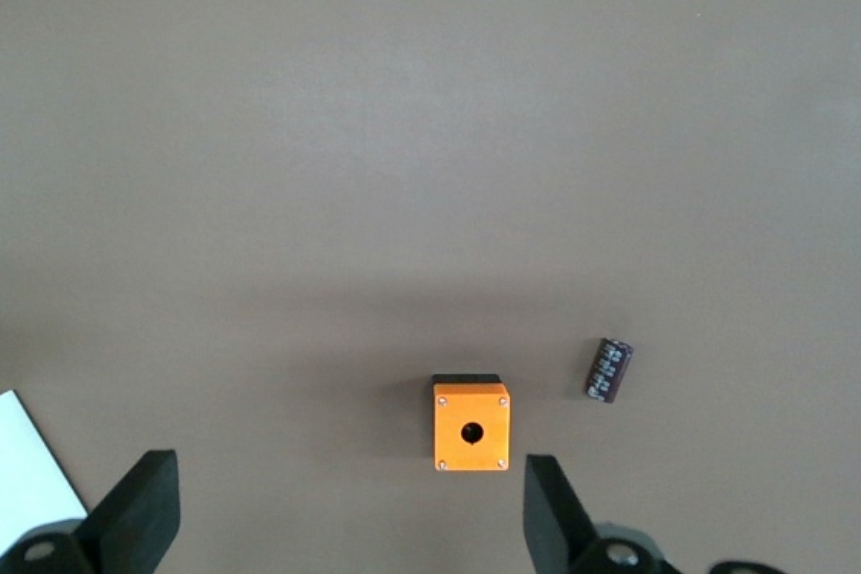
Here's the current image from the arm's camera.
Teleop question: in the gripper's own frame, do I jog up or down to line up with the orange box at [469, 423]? Down.
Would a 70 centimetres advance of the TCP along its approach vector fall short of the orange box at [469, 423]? No.
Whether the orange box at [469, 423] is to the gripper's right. Yes.
